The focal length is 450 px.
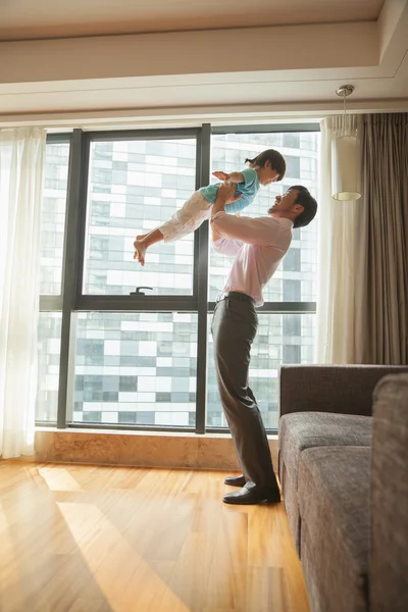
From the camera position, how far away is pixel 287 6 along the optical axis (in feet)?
7.92

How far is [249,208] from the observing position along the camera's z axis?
311cm

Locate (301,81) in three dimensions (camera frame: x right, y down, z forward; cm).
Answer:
(57, -131, 263)

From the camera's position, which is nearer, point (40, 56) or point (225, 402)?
point (225, 402)

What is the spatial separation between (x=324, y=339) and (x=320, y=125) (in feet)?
4.53

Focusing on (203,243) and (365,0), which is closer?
(365,0)

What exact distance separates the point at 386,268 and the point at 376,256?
0.09m

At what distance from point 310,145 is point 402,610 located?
3.03m

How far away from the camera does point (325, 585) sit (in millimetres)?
801

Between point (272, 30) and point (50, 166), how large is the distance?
1.75 meters

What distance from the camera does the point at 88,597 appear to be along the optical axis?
1.24 m

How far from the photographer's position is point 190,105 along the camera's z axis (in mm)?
2957

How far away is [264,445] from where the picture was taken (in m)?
2.13

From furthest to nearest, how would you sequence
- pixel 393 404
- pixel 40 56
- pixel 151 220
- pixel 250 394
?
pixel 151 220, pixel 40 56, pixel 250 394, pixel 393 404

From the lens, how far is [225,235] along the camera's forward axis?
6.98 feet

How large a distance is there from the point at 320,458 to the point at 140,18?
253cm

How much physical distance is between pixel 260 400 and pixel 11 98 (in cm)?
254

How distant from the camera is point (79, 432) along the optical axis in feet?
9.44

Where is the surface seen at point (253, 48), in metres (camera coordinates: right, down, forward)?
(0.28, -1.45, 2.54)

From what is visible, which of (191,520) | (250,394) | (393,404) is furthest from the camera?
(250,394)

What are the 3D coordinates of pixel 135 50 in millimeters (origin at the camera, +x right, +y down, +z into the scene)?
(-401, -1489, 2635)

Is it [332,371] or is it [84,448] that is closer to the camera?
[332,371]

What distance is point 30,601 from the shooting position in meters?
1.22
